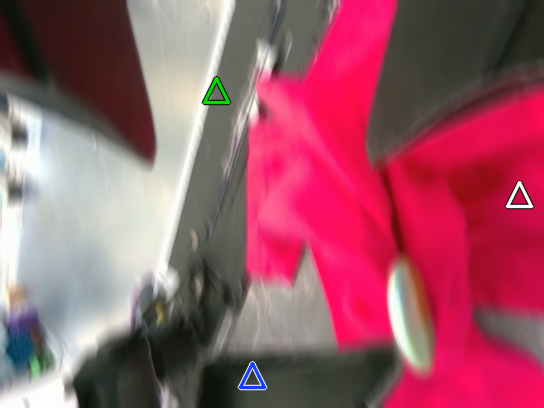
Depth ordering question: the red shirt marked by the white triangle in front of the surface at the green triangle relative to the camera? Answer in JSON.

{"result": true}

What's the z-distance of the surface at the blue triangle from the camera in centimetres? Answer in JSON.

{"result_cm": 15.5}

